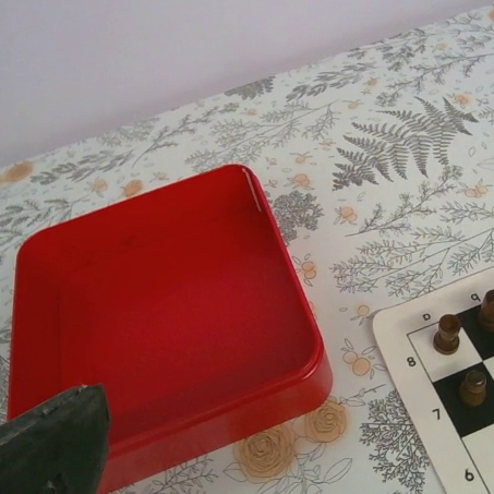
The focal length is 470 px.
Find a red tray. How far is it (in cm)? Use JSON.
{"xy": [164, 314], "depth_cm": 35.7}
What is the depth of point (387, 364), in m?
0.314
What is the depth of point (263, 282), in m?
0.361
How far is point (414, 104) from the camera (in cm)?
47.1
